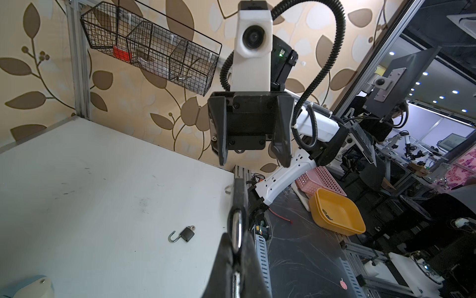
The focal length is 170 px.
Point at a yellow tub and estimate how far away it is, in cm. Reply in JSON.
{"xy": [336, 213], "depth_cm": 83.4}
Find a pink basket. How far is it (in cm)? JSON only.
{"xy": [314, 183], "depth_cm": 84.6}
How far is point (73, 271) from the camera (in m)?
0.35
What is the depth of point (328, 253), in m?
0.66
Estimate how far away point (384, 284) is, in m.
0.62
